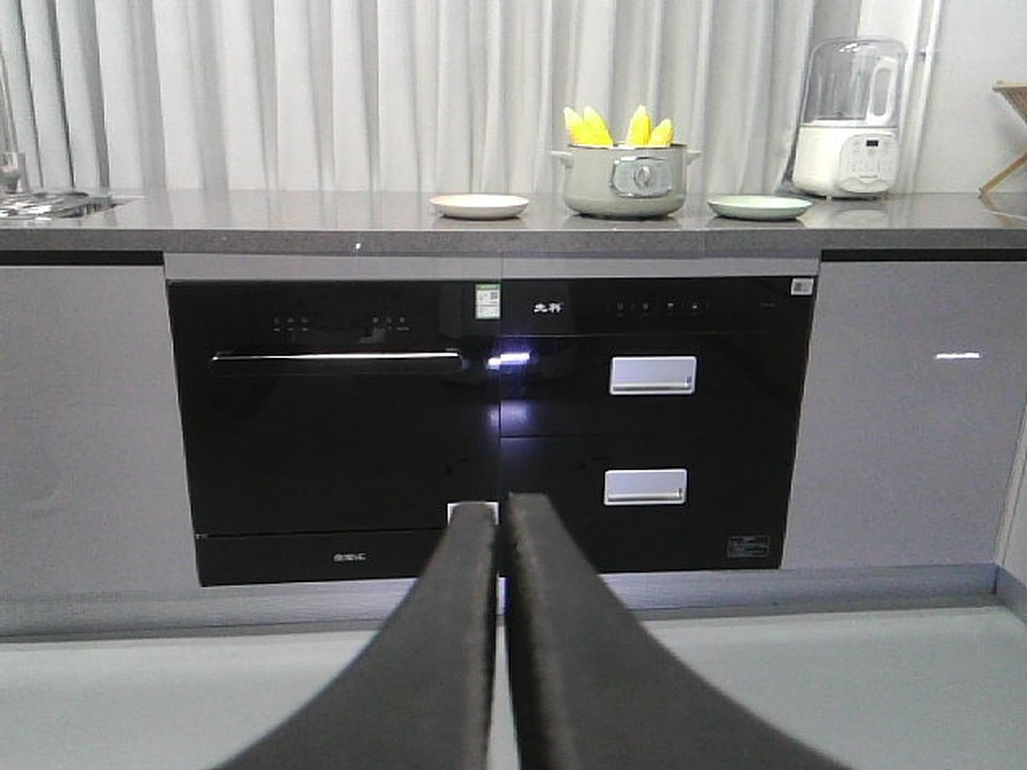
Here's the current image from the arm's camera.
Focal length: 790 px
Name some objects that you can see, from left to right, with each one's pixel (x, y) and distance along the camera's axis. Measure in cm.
- black built-in oven: [332, 430], 149.4 cm
- white bowl: [519, 202], 160.3 cm
- yellow corn: [575, 124], 157.9 cm
- yellow corn: [599, 133], 163.7 cm
- silver cooking pot: [621, 182], 148.3 cm
- yellow corn: [639, 129], 164.3 cm
- black built-in oven: [658, 417], 154.4 cm
- yellow corn: [661, 133], 161.7 cm
- white bowl: [742, 207], 153.9 cm
- white blender: [848, 133], 182.3 cm

